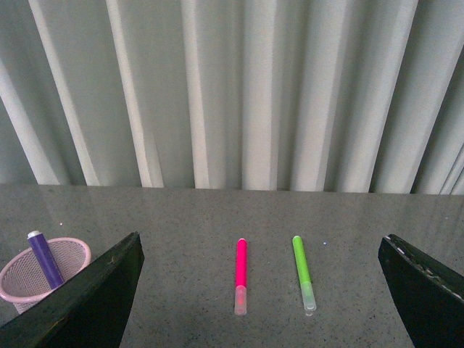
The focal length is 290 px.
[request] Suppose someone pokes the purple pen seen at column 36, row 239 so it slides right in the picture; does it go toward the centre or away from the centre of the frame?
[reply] toward the centre
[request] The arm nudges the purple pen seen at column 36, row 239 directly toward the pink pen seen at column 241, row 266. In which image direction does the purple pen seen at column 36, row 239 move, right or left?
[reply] right
